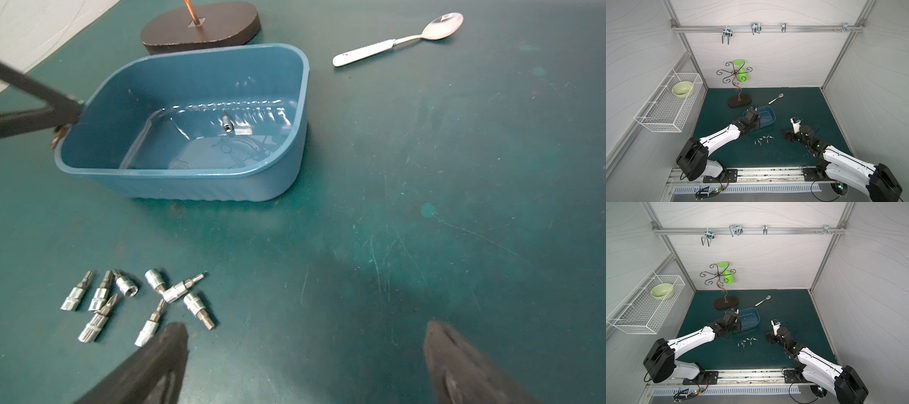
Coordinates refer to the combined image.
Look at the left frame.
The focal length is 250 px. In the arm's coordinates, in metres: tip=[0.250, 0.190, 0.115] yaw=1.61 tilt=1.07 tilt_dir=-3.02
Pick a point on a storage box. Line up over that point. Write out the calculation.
Storage box: pixel (189, 183)
Where the gripper would land: (327, 362)
Error right in the image: about -0.110 m
Error up in the image: about 0.123 m
Image right, in the arm's axes = (cos(yaw), sin(yaw)) = (cos(1.61), sin(1.61)) = (-0.039, 0.999)
Image up, in the arm's axes = (-sin(yaw), cos(yaw)) = (-0.999, -0.039)
Move = error right * image right + error up * image up = -0.110 * (-0.039, 0.999) + 0.123 * (-0.999, -0.039) = (-0.119, -0.115) m
New position = tip + move = (0.250, 0.190) + (-0.119, -0.115) = (0.131, 0.075) m
Length of the move = sqrt((-0.119)^2 + (-0.115)^2) = 0.165 m
Lined up already (within 0.02 m)? 0.165 >= 0.02, so no
